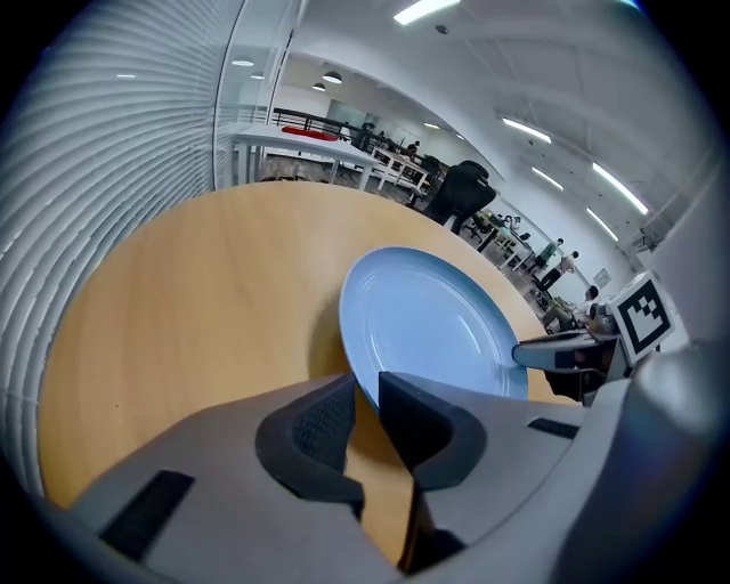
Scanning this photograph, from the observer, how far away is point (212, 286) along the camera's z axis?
0.150 metres

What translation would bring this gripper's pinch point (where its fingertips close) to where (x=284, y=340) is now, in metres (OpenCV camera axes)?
(-0.081, -0.008, 0.039)

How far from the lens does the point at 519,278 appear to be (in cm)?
359.3

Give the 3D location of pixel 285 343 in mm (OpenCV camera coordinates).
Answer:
(-71, 48, 147)

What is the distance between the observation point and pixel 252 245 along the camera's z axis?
20.4 cm

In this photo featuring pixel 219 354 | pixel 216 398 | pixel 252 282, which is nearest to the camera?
pixel 216 398

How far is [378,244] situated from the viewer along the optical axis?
0.309 m

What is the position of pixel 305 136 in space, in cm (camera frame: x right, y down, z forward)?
(-47.7, -126.8, 108.4)

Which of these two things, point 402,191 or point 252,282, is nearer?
point 252,282

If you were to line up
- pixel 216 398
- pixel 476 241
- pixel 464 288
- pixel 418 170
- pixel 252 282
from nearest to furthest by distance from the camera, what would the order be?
pixel 216 398, pixel 252 282, pixel 464 288, pixel 418 170, pixel 476 241

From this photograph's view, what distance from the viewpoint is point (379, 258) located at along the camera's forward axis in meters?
0.185

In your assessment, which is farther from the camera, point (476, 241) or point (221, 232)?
point (476, 241)

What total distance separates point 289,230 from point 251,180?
6.795ft

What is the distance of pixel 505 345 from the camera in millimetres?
217

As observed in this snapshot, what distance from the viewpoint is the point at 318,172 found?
2712 millimetres

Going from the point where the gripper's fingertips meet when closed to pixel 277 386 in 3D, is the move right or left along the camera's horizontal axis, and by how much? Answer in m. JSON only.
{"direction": "left", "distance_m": 0.078}

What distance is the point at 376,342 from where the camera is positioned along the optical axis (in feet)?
0.487

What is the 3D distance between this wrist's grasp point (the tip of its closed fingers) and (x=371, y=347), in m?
0.034

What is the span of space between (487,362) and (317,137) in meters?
1.805

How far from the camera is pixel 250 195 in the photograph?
275mm

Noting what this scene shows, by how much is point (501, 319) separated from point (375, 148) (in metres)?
4.127

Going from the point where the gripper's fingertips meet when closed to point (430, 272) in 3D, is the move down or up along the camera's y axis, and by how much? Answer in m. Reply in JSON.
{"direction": "up", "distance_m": 0.079}

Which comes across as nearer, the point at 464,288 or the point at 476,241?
the point at 464,288

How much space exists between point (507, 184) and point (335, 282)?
775.6cm

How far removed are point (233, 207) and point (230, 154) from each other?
0.999 m

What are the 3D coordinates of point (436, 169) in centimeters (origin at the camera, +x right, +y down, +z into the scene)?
(180.2, -304.3, 358.1)

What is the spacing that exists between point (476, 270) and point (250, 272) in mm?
491
